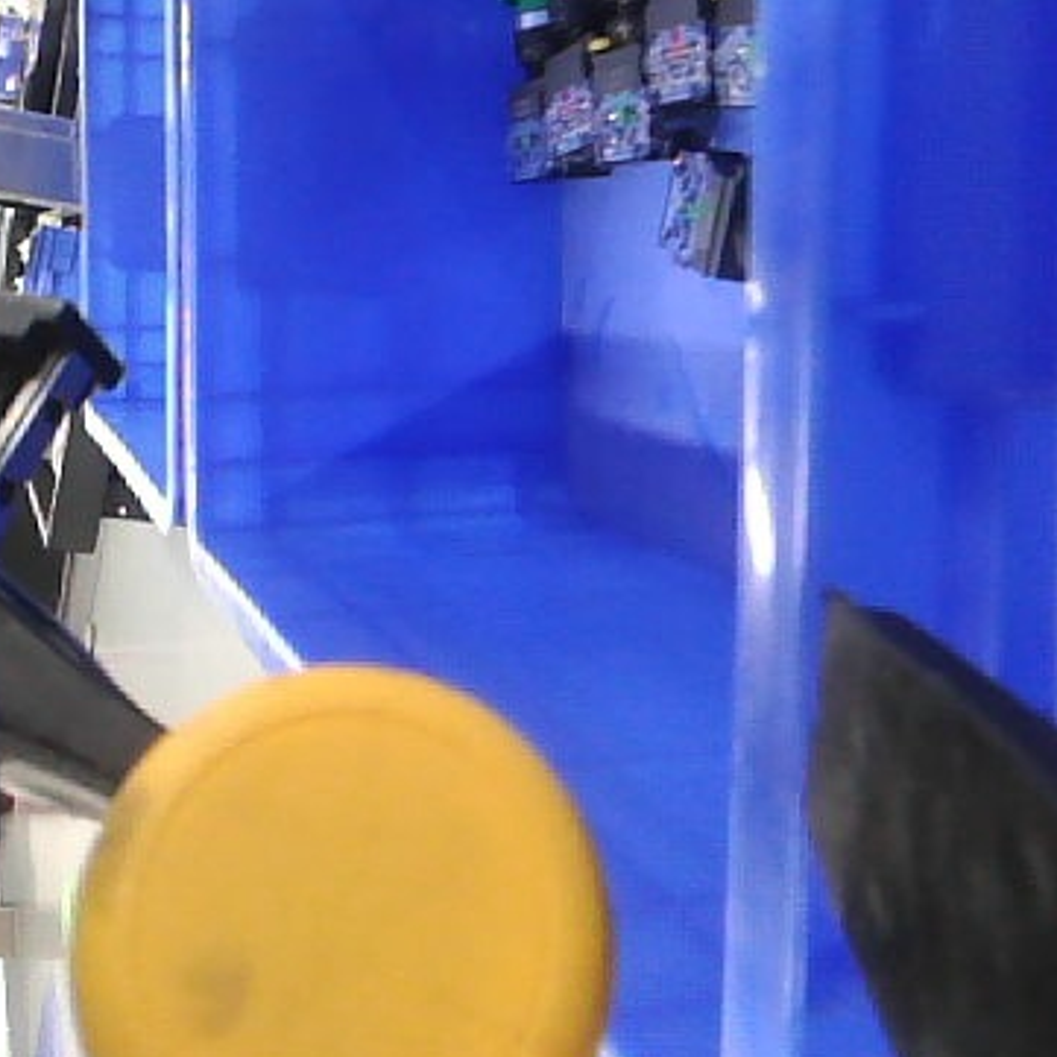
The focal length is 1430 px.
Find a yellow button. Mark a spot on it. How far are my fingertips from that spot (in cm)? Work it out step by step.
Where the fingertips would meet: pixel (400, 732), depth ≈ 11.7 cm
Yellow button: pixel (344, 876), depth ≈ 9.5 cm
Forward = object depth - fingertip depth = 9.5 - 11.7 = -2.2 cm
Right of the fingertips ≈ -0.4 cm
Down from the fingertips ≈ 0.3 cm
Straight-line distance = sqrt(forward^2 + right^2 + down^2) = sqrt((-2.2)^2 + (-0.4)^2 + 0.3^2) = 2.3 cm
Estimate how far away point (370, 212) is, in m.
0.57
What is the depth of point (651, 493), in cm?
52.1
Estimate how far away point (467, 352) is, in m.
0.58
